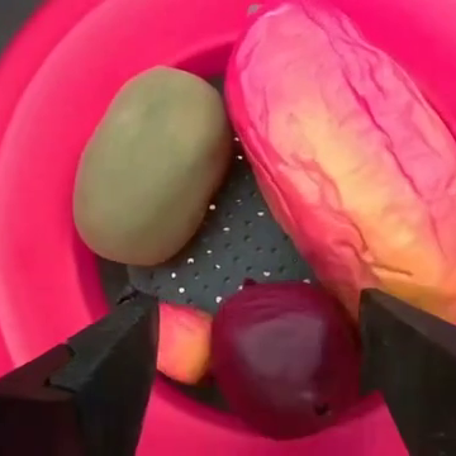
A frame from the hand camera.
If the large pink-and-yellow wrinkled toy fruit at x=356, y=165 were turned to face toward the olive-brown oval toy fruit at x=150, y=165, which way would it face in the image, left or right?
Left
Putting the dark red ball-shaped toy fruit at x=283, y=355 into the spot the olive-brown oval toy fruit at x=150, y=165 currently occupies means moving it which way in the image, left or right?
Left
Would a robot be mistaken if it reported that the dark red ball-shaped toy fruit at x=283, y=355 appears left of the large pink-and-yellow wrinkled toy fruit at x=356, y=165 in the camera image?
No
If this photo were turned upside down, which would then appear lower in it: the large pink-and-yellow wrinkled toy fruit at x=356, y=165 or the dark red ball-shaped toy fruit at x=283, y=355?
The large pink-and-yellow wrinkled toy fruit
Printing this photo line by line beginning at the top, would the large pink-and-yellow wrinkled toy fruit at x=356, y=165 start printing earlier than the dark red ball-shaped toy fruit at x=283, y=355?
Yes
